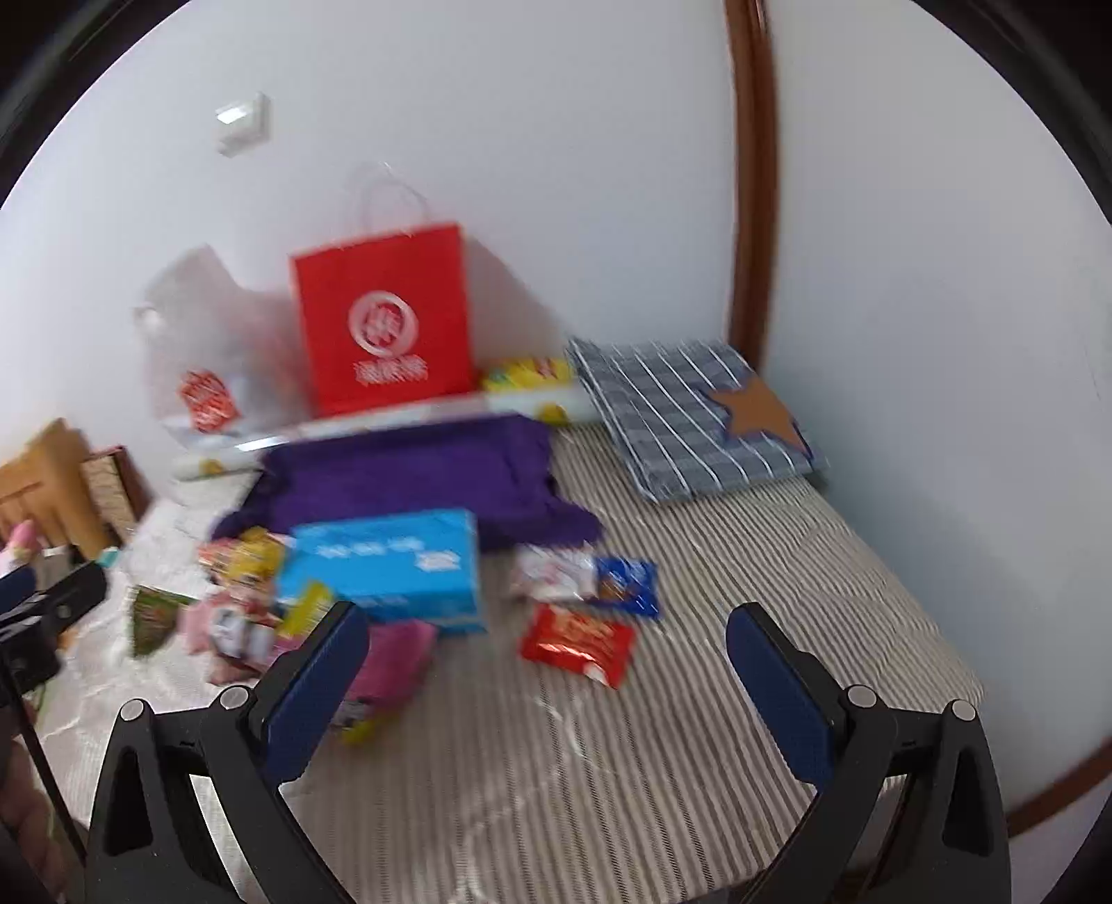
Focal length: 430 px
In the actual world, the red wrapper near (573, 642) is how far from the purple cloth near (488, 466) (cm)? 25.5
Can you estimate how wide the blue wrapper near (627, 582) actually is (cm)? 4.5
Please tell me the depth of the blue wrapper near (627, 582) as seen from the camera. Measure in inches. 12.7
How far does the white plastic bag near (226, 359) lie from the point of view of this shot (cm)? 42.3
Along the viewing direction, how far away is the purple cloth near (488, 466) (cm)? 47.3
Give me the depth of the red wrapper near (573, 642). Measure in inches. 10.4
